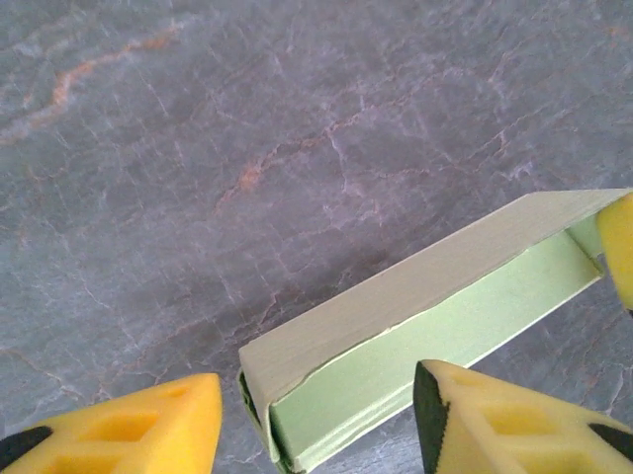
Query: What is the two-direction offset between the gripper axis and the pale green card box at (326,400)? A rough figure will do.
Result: right: 0 centimetres; down: 3 centimetres
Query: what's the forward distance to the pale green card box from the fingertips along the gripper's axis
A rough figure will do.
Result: 2 centimetres
